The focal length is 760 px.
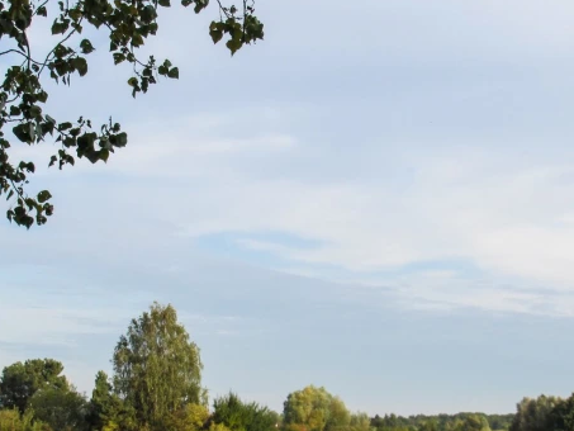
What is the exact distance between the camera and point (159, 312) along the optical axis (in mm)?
49994

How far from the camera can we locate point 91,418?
5015 cm

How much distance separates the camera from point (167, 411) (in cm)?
4799

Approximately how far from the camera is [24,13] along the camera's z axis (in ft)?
20.2

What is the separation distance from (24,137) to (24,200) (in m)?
1.95

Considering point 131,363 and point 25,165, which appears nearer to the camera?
point 25,165

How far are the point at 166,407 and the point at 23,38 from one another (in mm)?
43817

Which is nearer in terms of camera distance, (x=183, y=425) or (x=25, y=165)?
(x=25, y=165)

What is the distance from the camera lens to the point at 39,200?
778cm

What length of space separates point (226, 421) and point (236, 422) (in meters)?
0.66

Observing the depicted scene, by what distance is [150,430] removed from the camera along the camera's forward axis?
1873 inches

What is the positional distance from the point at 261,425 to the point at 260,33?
149 feet

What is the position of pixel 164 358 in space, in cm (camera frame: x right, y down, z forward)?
(-796, 922, 4867)

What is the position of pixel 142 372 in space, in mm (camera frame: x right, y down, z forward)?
(-9291, 10059, 48257)

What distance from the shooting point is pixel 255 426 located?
49.4 metres

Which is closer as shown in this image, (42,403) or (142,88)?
(142,88)

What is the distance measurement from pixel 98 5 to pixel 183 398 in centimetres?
4376

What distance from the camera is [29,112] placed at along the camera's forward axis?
6.89 meters

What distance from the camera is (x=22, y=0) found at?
19.7ft

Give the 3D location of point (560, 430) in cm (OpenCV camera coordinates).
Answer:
(2780, 2186, 7734)

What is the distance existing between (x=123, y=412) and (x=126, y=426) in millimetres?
921
